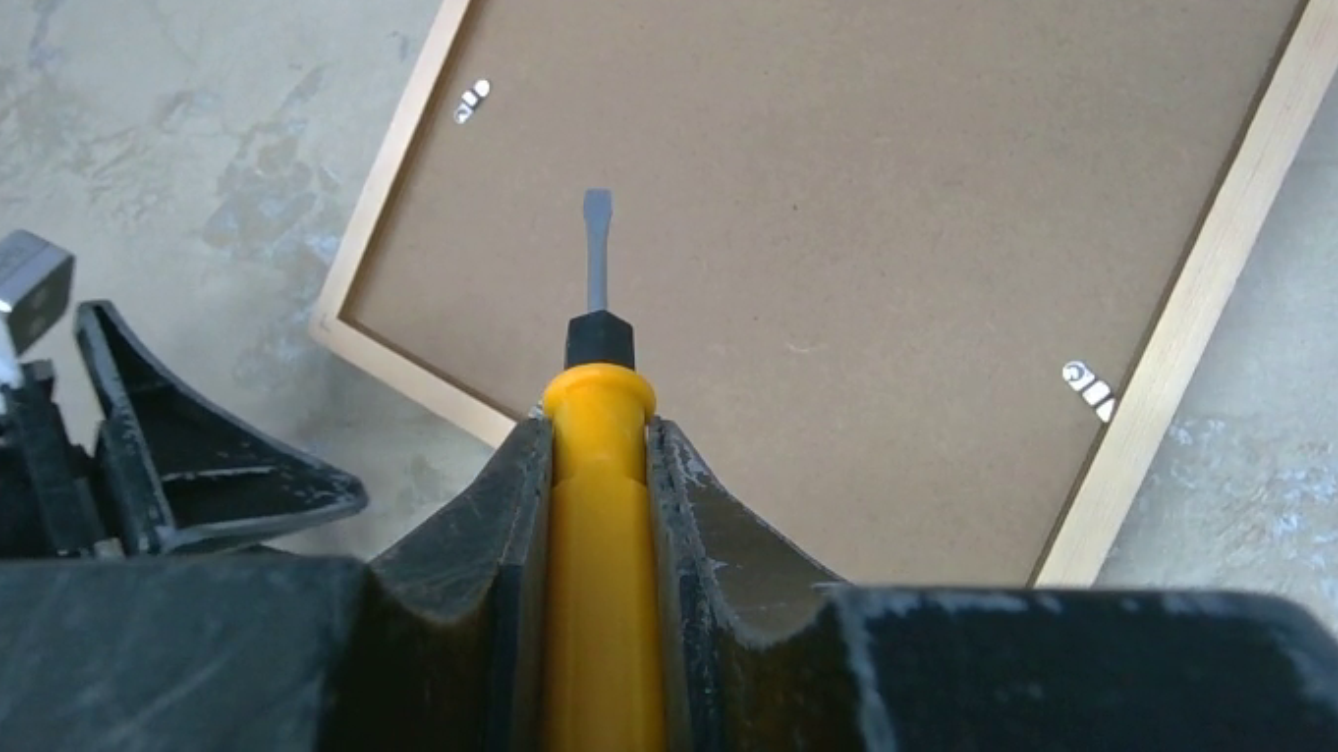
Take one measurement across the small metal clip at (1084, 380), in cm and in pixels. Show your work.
True size ≈ 2.0 cm
Opposite edges: (1068, 363), (1112, 410)
Apparent size = √((1112 - 1068)² + (410 - 363)²) = 64 px
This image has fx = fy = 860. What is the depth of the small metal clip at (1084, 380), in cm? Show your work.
Distance = focal length · true size / apparent size = 860 · 2.0 / 64 = 26.9 cm
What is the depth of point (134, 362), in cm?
30.4
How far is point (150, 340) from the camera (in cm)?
47.7
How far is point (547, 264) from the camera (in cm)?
37.0
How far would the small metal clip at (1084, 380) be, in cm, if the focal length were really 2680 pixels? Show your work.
Distance = focal length · true size / apparent size = 2680 · 2.0 / 64 = 83.8 cm
